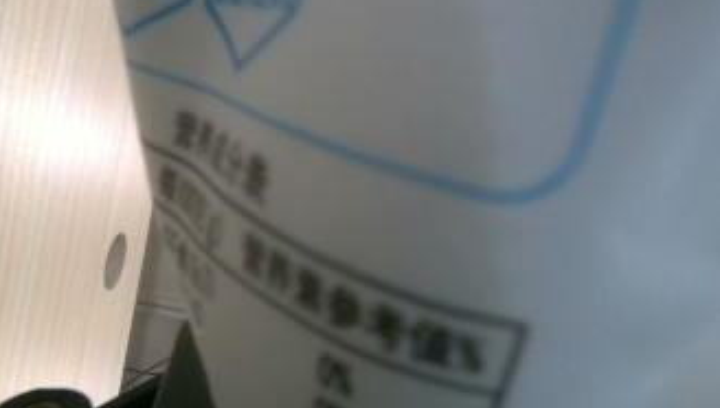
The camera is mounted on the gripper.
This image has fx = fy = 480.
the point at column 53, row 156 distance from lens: 0.24 meters
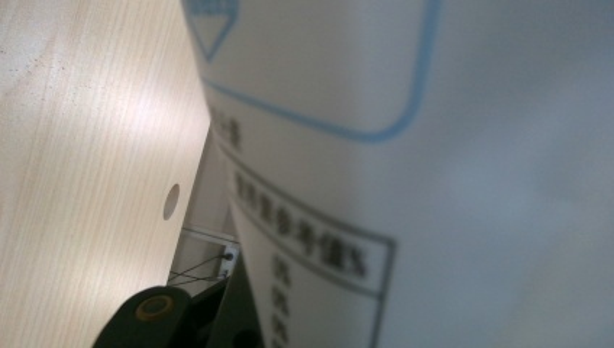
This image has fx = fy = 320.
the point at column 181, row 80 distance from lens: 0.32 meters
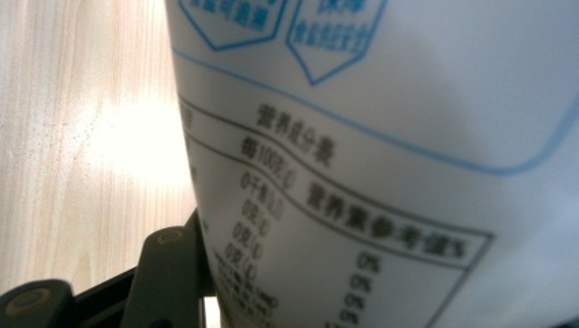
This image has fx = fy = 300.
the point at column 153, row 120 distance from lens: 0.23 meters
